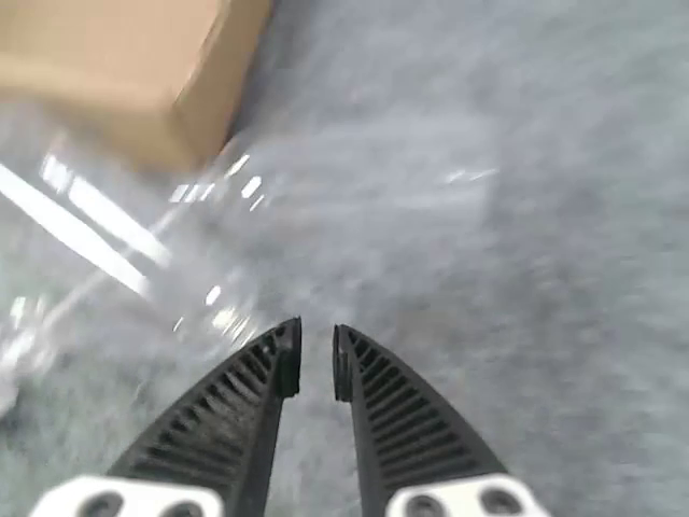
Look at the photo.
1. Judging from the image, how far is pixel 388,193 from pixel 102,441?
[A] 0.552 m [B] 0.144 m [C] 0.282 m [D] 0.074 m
[B] 0.144 m
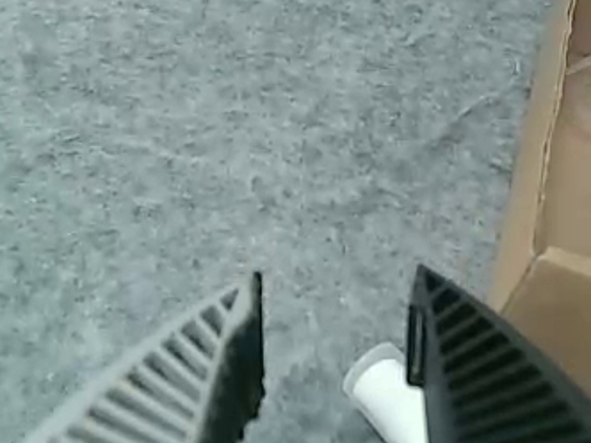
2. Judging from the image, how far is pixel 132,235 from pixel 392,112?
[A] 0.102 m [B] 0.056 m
[A] 0.102 m
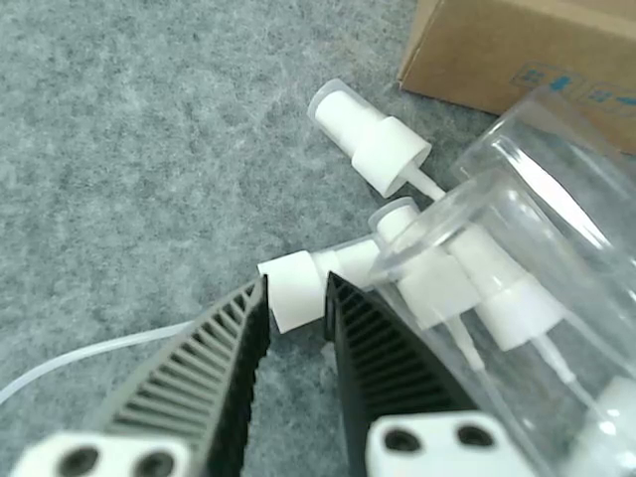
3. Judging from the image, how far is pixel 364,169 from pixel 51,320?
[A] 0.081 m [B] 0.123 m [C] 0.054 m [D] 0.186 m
[B] 0.123 m
